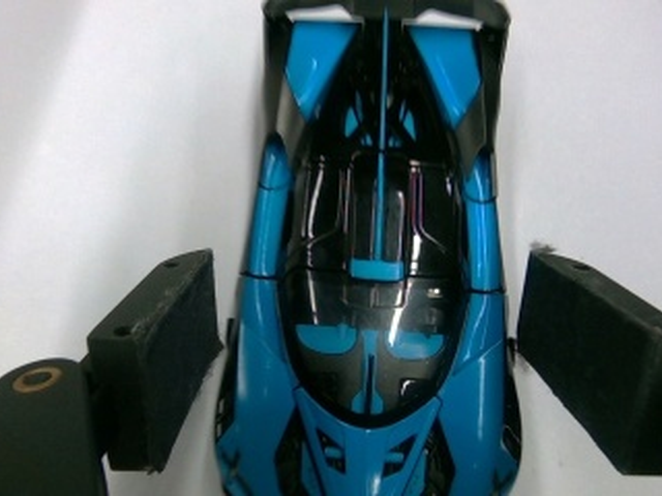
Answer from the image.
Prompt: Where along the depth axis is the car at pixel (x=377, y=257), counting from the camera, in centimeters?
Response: 9.9

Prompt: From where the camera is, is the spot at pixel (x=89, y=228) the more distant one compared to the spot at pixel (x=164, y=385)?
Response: Yes

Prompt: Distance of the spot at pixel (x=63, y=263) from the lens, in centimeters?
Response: 13.5

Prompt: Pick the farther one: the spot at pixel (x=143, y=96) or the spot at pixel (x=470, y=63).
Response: spot at pixel (x=143, y=96)

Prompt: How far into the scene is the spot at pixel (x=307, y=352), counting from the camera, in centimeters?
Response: 10.2

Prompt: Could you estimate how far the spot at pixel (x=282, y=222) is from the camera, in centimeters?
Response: 11.3

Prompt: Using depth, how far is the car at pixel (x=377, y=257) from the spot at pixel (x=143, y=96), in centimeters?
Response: 10.9

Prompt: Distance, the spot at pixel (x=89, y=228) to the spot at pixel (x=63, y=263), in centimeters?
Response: 1.3

